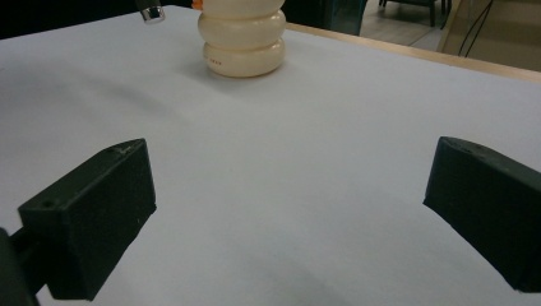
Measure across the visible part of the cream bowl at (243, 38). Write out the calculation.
Real size ≈ 9.2 cm
Edge pixels: (201, 31), (283, 29)
Apparent size = sqrt((283 - 201)^2 + (31 - 29)^2) = 82 px
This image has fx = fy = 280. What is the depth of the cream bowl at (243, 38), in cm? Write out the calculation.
Distance from the camera = focal length * real size / apparent size = 280 * 9.2 / 82 = 31.4 cm
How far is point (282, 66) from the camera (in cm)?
35.5
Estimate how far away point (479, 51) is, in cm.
124.8
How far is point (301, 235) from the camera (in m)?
0.16
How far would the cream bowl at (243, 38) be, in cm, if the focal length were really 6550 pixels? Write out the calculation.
Distance from the camera = focal length * real size / apparent size = 6550 * 9.2 / 82 = 734.9 cm
